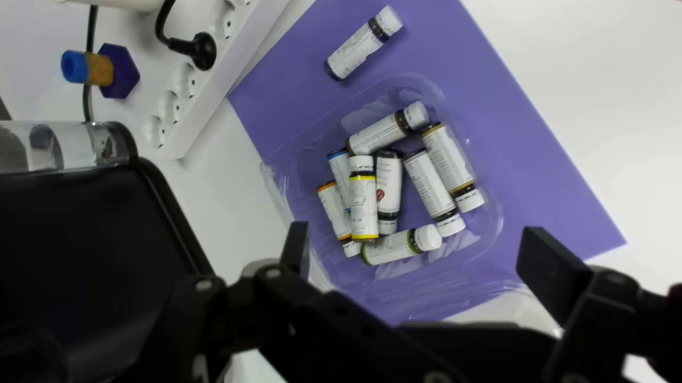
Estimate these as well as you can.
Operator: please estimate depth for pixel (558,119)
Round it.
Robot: around 0.30 meters
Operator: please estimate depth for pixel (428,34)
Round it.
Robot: around 0.34 meters
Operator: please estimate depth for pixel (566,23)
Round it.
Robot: around 0.29 meters
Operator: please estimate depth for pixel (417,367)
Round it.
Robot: around 0.07 meters
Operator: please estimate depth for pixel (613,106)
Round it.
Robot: around 0.28 meters
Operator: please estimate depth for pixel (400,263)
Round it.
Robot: around 0.38 meters
